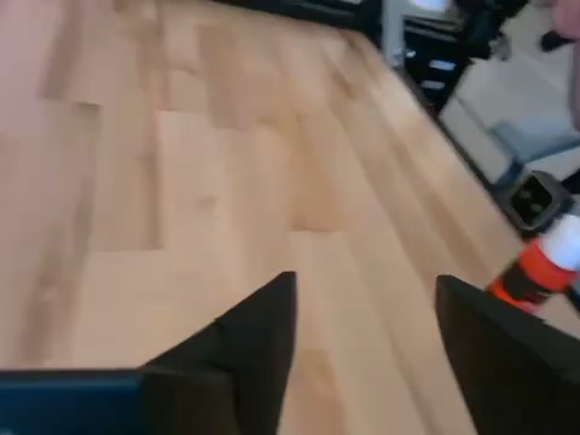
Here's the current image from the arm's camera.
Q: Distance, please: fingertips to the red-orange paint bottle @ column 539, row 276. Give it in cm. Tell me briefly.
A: roughly 18 centimetres
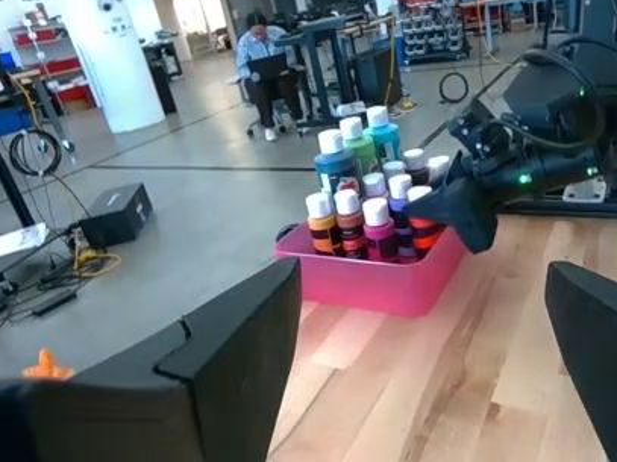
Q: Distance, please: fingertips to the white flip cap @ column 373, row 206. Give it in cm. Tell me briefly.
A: roughly 43 centimetres
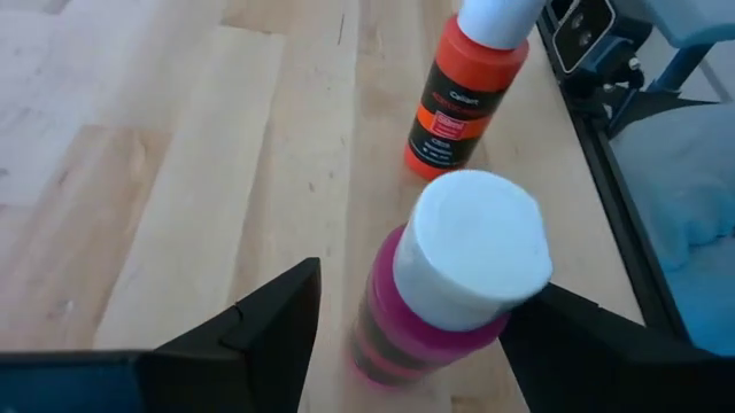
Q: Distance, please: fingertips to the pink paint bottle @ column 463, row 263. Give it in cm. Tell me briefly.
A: roughly 4 centimetres
